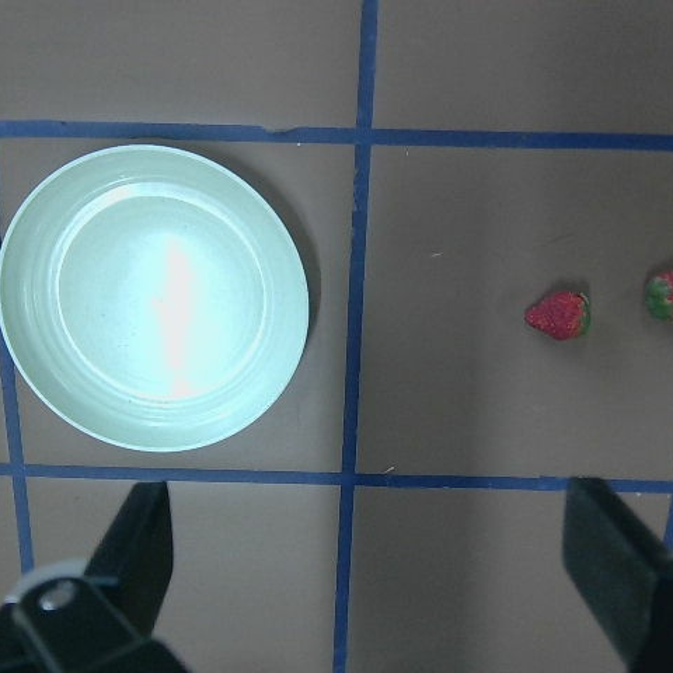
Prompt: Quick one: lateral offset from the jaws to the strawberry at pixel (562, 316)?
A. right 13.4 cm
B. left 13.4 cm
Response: A. right 13.4 cm

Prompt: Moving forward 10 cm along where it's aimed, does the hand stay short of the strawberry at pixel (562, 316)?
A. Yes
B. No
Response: A. Yes

